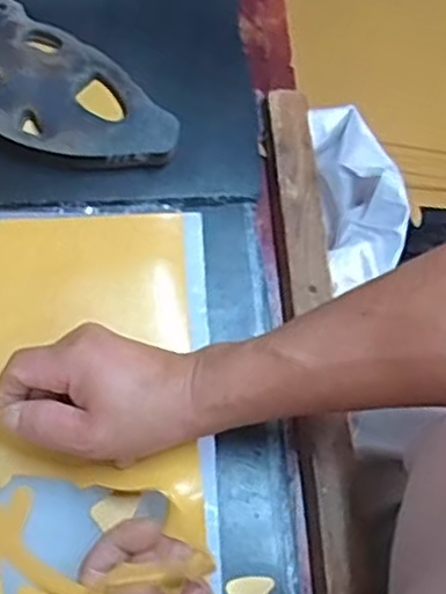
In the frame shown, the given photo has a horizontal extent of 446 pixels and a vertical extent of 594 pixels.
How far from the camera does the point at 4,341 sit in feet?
1.69

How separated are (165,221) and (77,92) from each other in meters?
0.14

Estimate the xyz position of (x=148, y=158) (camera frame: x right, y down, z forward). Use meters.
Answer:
(-0.060, -0.110, 0.588)

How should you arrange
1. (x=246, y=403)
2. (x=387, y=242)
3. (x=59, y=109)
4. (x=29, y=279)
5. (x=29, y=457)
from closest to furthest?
(x=246, y=403)
(x=29, y=457)
(x=29, y=279)
(x=59, y=109)
(x=387, y=242)

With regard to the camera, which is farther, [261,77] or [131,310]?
[261,77]

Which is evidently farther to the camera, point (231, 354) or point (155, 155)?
point (155, 155)

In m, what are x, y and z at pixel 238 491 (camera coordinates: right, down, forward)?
(0.009, 0.136, 0.530)

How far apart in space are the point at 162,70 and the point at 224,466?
0.34 metres

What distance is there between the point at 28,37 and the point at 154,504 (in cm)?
39.6

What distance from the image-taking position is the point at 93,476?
1.556 ft

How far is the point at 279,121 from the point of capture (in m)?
0.62

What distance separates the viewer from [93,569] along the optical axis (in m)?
0.40

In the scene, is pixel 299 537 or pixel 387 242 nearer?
pixel 299 537

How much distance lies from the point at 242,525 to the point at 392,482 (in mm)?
109

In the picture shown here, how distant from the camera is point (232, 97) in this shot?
65.3cm

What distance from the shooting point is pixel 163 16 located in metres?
0.67

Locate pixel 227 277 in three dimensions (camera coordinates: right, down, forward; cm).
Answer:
(0.2, -1.5, 58.5)

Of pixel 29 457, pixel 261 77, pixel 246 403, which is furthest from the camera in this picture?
pixel 261 77

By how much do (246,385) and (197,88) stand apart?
12.53 inches

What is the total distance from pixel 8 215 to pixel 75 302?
0.09 meters

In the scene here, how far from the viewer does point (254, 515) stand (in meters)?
0.53

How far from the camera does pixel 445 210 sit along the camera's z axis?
4.439ft

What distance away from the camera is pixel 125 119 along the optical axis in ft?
1.96
